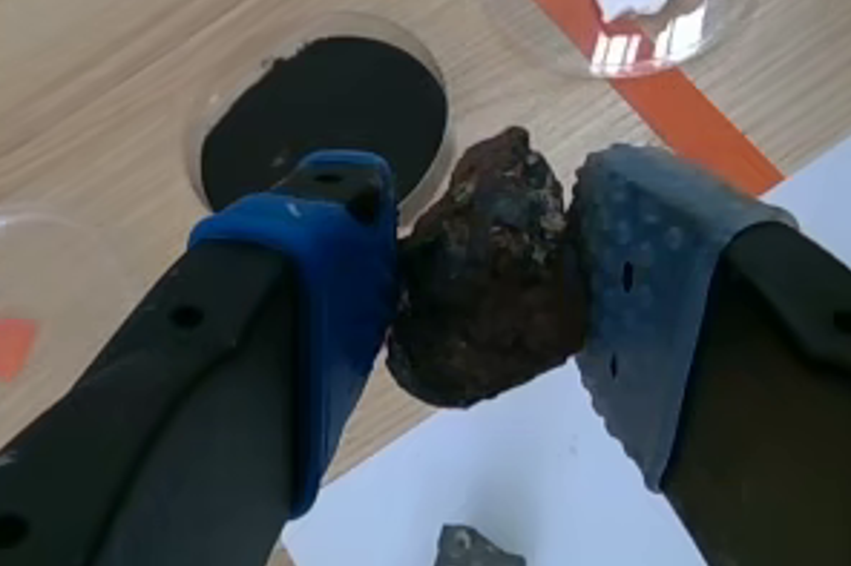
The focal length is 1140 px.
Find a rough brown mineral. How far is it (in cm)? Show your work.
Pixel: (490, 268)
Edges: (488, 139), (488, 397)
Apparent span = 397 - 139 = 258 px
True span ≈ 3.3 cm
Distance = focal length × true span / apparent span = 1140 × 3.3 / 258 = 14.6 cm
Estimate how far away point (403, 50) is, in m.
0.38
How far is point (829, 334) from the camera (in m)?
0.10
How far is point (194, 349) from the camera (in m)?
0.10
